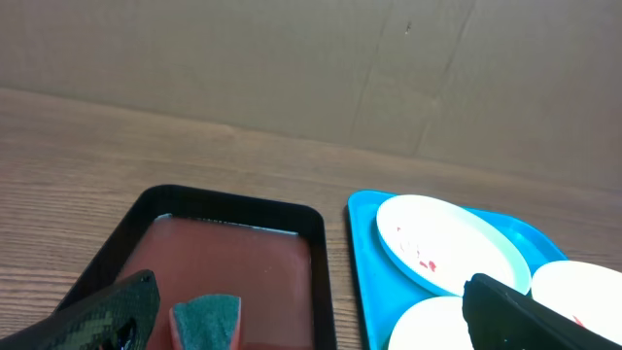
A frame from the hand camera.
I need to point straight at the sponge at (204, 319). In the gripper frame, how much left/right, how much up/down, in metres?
Left by 0.078 m / down by 0.122 m.
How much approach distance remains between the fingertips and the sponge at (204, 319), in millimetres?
88 mm.
